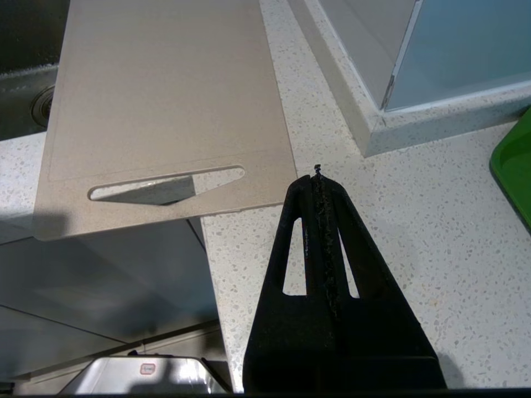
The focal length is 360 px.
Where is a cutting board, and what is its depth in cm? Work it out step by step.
Position in the image: (167, 106)
Endpoints: (49, 121), (276, 86)
Size in the image = sqrt((276 - 49)**2 + (121 - 86)**2) = 230 px
Real size ~ 26.6 cm
Depth = focal length * real size / size in the image = 360 * 26.6 / 230 = 41.6 cm
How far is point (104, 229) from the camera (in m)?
0.339
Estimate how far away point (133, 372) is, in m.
0.865
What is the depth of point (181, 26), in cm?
48.0
